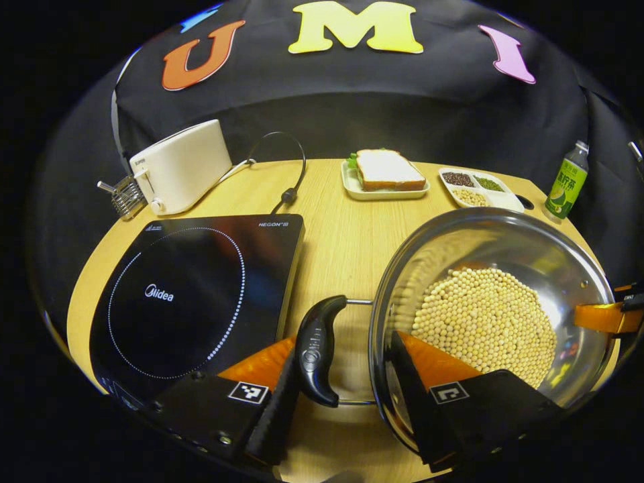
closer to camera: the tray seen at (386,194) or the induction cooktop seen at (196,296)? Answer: induction cooktop
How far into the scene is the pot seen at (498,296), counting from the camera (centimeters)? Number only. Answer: 16
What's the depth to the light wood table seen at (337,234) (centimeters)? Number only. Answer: 27
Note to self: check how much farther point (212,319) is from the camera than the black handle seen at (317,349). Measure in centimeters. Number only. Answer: 4
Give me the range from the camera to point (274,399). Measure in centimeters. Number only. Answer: 6
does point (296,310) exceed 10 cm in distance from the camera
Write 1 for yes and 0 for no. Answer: 1
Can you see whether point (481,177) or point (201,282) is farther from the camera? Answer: point (481,177)
